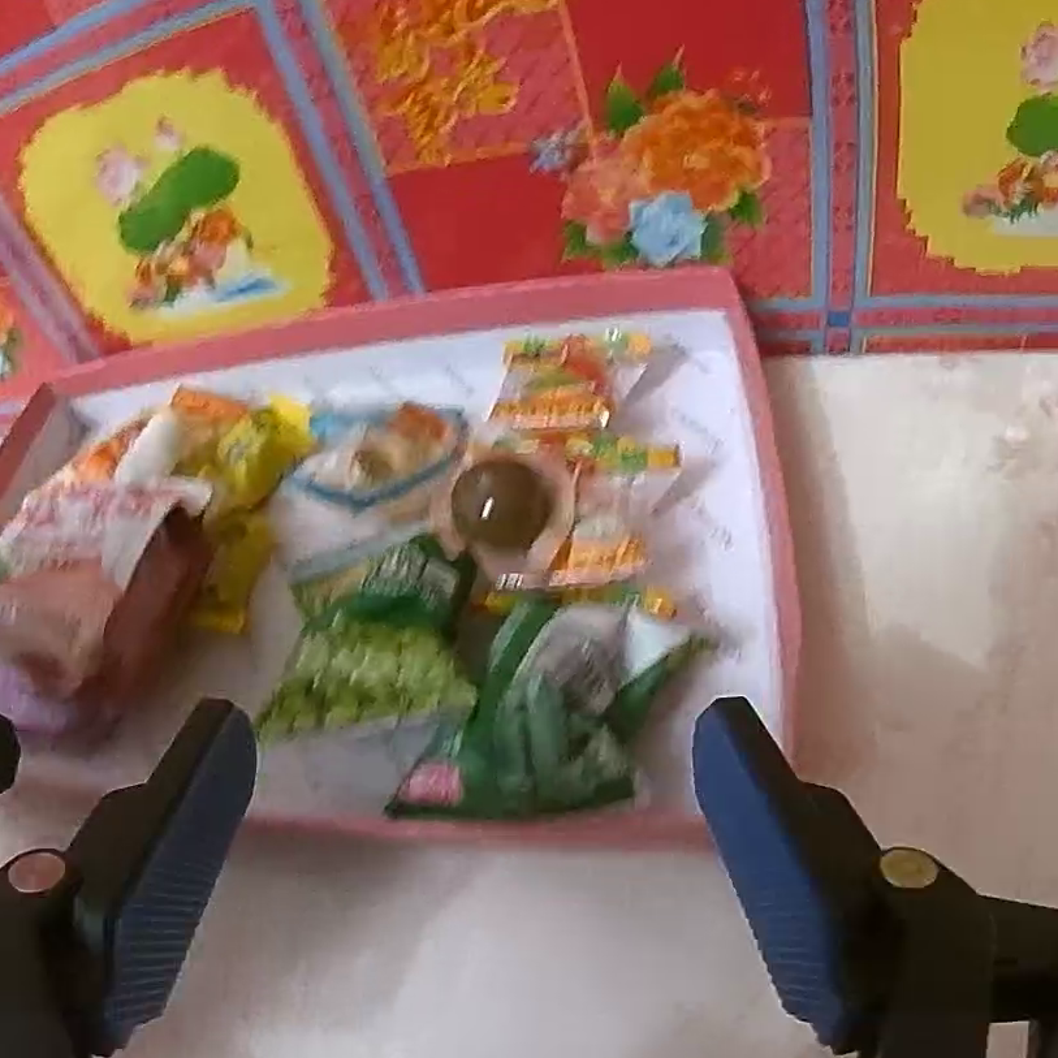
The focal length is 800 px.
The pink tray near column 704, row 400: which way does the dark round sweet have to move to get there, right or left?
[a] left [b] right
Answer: [b]
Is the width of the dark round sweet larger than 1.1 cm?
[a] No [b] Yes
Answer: [b]
